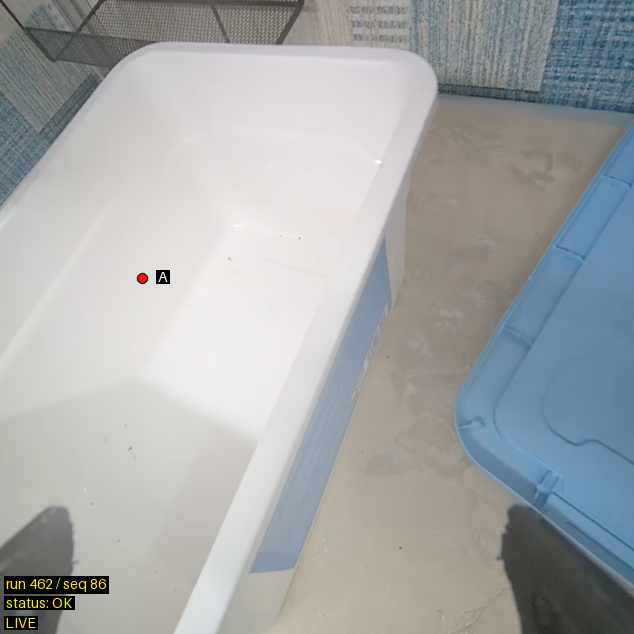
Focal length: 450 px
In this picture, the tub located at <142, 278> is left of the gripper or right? Left
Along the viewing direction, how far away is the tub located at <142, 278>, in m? 0.392 m
